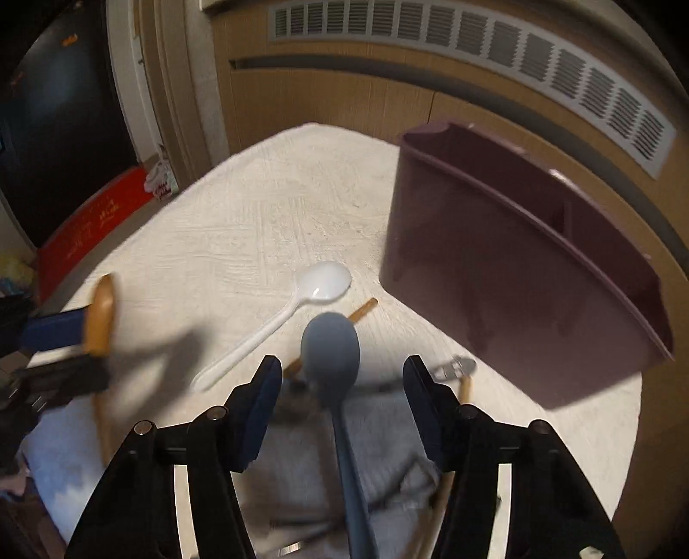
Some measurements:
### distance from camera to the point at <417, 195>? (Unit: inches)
Depth: 4.5 in.

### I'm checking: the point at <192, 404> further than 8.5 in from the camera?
No

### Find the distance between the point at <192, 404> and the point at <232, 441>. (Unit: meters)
Best guess: 0.091 m.

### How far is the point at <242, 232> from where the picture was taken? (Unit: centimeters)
Around 21.3 cm.

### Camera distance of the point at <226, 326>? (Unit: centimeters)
Maybe 16.4 cm.

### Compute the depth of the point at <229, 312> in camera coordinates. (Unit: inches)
It's about 6.7 in away.

